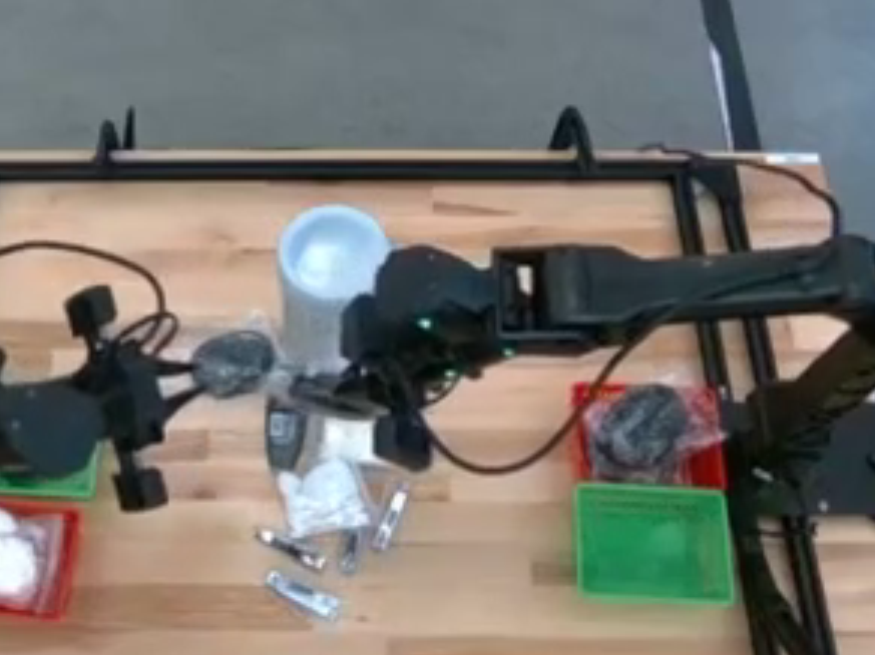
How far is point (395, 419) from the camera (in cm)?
76.6
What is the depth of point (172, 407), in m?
0.79
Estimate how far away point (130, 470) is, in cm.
74.3
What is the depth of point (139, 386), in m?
0.70
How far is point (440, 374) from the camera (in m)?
0.78
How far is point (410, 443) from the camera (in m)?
0.77
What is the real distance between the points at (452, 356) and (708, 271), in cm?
19.8
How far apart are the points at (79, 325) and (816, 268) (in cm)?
54.2
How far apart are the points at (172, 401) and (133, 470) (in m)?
0.07
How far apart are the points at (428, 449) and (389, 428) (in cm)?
4.1
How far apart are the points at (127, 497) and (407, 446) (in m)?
0.22
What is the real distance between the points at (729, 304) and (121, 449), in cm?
46.6
